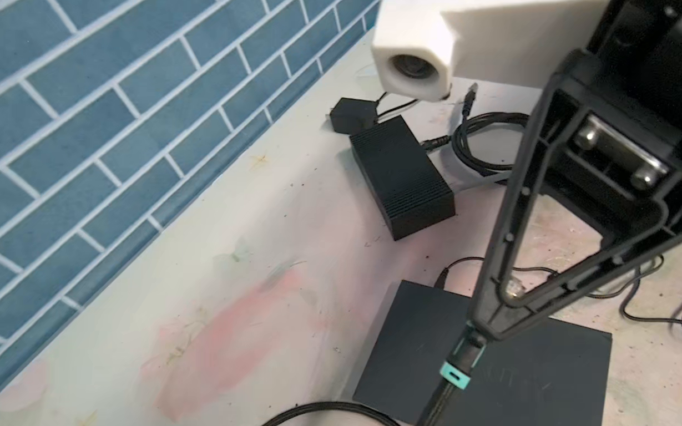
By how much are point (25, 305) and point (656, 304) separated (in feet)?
1.988

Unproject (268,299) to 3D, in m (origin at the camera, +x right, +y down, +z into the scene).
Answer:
(-0.071, 0.082, 0.370)

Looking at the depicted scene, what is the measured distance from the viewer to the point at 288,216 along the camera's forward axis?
17.29 inches

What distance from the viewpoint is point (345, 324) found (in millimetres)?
327

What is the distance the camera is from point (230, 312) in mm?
374

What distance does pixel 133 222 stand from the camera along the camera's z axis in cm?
49.2

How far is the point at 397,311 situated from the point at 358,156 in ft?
0.655

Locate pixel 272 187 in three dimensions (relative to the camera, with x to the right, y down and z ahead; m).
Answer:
(-0.081, -0.024, 0.479)

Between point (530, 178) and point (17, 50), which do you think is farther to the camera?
point (17, 50)

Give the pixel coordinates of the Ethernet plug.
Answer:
(463, 361)

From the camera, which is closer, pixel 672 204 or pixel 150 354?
pixel 672 204

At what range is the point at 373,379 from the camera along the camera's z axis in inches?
10.17

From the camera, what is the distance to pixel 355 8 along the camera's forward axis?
0.688 m

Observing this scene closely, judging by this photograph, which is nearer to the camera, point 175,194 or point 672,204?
point 672,204

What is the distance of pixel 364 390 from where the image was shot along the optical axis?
0.837 ft

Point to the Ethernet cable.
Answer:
[326,406]

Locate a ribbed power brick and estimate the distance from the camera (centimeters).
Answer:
(402,177), 39.0 centimeters

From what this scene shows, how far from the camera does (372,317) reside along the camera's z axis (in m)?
0.323

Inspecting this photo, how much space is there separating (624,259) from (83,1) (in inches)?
18.85

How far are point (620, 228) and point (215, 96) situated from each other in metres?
0.505
